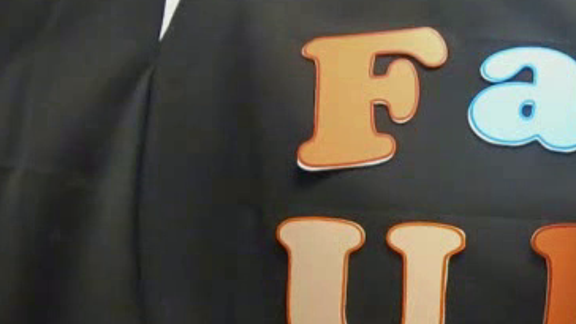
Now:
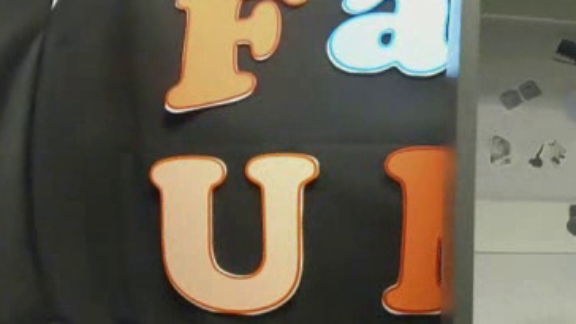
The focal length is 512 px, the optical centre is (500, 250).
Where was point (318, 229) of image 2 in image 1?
[461, 302]
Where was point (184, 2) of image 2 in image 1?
[312, 51]
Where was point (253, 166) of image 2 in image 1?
[395, 234]
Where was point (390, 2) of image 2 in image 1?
[528, 72]
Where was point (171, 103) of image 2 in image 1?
[305, 160]
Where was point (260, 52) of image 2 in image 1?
[398, 114]
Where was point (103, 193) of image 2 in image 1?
[219, 245]
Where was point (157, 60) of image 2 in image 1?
[283, 111]
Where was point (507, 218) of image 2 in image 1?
out of view
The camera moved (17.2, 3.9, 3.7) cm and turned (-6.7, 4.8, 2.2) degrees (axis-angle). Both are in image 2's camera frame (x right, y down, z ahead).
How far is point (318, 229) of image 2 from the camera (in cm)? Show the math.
Same point in image 1: (461, 302)
Lens distortion: too large to triangulate
Depth: about 82.7 cm
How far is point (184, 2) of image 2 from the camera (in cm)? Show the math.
Same point in image 1: (312, 51)
Lens distortion: too large to triangulate
Depth: about 77.7 cm
